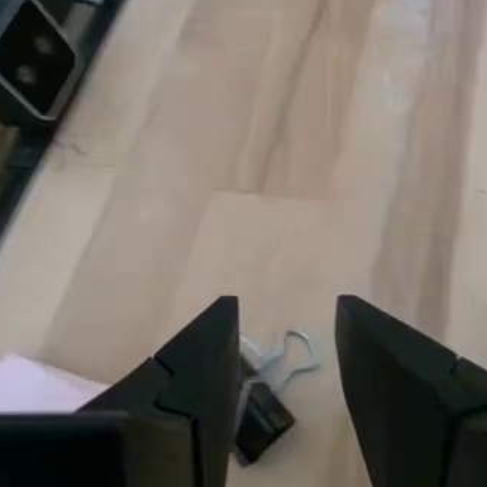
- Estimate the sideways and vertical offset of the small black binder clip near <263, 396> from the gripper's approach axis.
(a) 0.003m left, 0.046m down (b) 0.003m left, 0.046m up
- a
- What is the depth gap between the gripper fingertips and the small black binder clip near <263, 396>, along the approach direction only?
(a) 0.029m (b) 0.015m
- a
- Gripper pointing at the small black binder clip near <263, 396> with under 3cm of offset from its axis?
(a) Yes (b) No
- b
